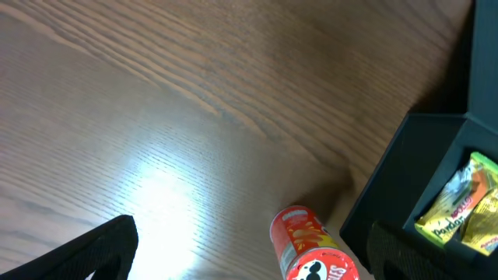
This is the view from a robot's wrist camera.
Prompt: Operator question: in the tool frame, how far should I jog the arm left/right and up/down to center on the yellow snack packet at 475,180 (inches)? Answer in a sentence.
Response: The gripper should go 10.8 inches right and 4.1 inches down.

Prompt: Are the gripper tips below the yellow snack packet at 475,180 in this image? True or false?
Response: True.

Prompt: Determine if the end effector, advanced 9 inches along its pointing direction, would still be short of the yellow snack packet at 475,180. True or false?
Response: False.

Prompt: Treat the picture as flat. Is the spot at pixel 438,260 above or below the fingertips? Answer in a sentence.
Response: In the picture, the spot at pixel 438,260 is below the fingertips.

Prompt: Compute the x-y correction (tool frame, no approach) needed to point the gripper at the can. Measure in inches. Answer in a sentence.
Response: Jog 2.2 inches right and 5.0 inches down.

